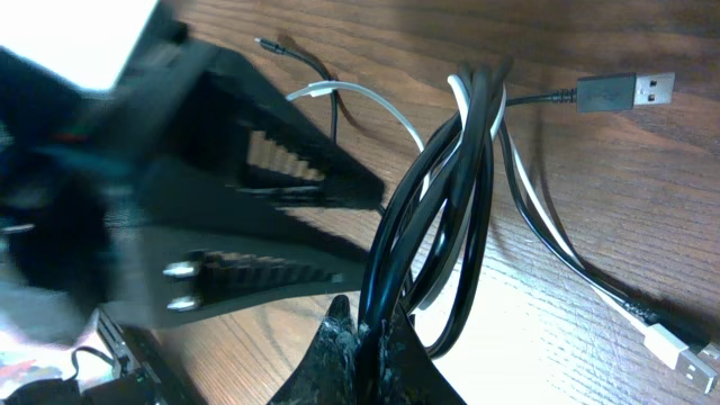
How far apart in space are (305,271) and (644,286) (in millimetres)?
168

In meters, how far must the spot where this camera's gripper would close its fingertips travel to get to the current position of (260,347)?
0.300

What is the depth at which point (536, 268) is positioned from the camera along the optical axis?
20.6 centimetres

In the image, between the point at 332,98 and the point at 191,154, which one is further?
the point at 332,98

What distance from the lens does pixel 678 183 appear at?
16.8 cm

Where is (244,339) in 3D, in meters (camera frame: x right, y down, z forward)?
(-0.115, 0.143, 0.375)

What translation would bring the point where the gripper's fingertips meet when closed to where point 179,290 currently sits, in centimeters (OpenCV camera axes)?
(-4.8, -1.0, 0.5)

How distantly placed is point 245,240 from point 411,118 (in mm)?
186

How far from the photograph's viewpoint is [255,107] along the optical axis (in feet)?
0.403

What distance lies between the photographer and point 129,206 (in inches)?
3.15

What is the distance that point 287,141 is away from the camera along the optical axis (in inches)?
5.11

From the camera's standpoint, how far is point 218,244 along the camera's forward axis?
0.092 metres

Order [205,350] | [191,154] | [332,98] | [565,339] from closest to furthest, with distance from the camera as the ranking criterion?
[191,154] → [565,339] → [332,98] → [205,350]

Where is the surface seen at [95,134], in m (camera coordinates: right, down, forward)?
(-0.064, -0.016, 0.089)

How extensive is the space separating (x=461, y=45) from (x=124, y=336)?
56.3 centimetres

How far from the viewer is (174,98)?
0.105 metres

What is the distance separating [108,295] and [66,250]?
22 millimetres

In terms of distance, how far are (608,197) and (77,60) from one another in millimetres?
216

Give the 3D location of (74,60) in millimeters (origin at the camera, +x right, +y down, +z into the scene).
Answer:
(-50, -25, 64)

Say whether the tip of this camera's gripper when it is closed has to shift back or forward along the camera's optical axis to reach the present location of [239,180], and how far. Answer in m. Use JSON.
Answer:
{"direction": "forward", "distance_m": 0.046}

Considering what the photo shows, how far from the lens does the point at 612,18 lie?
0.603ft

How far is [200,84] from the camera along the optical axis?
116 mm

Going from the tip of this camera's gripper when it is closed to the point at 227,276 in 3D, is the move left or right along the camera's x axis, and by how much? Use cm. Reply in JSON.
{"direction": "left", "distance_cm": 4.0}

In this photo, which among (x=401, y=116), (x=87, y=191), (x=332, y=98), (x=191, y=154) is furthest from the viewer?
(x=332, y=98)

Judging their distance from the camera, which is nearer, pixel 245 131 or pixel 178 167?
pixel 178 167

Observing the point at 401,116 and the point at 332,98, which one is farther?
the point at 332,98

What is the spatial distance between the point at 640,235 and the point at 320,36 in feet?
0.875
